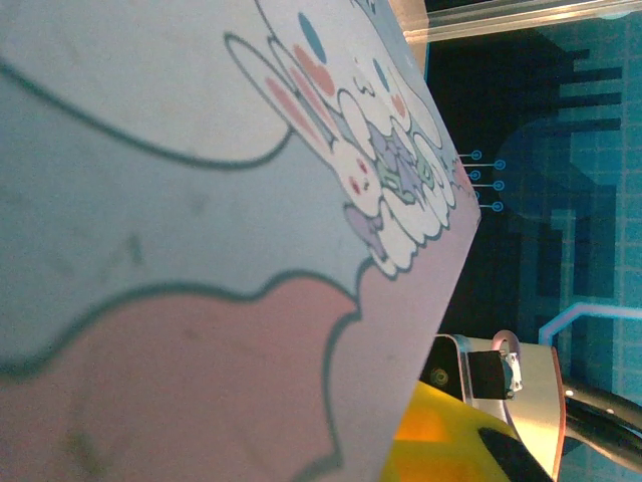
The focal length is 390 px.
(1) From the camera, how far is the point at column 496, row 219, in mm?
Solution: 661 millimetres
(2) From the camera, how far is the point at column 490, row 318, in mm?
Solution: 638 millimetres
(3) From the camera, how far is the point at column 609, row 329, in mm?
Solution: 571 millimetres
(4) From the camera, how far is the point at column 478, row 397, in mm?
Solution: 190 millimetres
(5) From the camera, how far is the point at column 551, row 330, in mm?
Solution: 601 millimetres
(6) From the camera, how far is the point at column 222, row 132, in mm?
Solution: 53 millimetres
